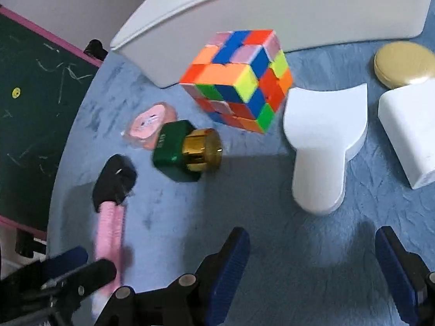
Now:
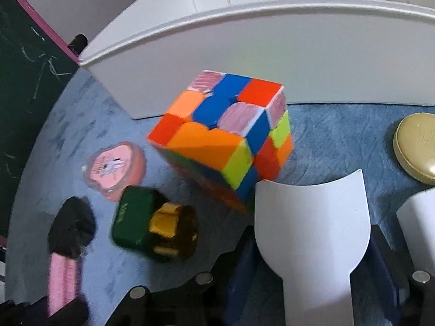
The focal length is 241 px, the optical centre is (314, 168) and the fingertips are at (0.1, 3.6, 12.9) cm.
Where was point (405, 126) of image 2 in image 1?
[382, 52]
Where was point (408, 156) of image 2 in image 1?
[386, 73]
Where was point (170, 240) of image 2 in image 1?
[200, 155]
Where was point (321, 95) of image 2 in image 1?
[313, 40]
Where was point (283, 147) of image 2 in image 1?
[283, 78]
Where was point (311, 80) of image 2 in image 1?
[301, 29]
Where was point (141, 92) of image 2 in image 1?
[167, 62]
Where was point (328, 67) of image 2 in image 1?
[312, 16]
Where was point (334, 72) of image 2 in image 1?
[318, 19]
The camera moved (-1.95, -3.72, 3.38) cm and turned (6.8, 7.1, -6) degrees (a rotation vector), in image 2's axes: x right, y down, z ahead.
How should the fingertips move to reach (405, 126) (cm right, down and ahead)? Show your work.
In image 1: (382, 52)
Lens distortion: too large to triangulate
Depth ≈ 14.4 cm
Right of the camera ≈ 5.8 cm
Down from the camera ≈ -2.7 cm
From the fingertips = (right, down, depth) - fingertips = (5.8, -2.7, 14.4) - (0.1, 3.6, 12.9) = (5.7, -6.3, 1.5) cm
Would closing now pinch that exact spot? no
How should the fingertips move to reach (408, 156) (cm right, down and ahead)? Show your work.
In image 1: (386, 73)
Lens distortion: large, but it mostly cancels out here
With the camera's turn undone = (386, 73) rotated by (-6.8, -7.1, 6) degrees = (360, 113)
Parallax in x = 360 - 408 = -48 px
Pixels from centre = 360 - 314 = 46 px
Depth = (focal length × move right - pixels from centre × move ahead) / parallax = (241 × (-1.95) - 46 × 3.38) / (-48) = (-469.95 - 155.48) / (-48) = -625.43 / (-48) = 13.0 cm
Right of the camera ≈ 5.4 cm
Down from the camera ≈ -0.7 cm
From the fingertips = (right, down, depth) - fingertips = (5.4, -0.7, 13.0) - (0.1, 3.6, 12.9) = (5.3, -4.3, 0.1) cm
Would closing now pinch that exact spot? no
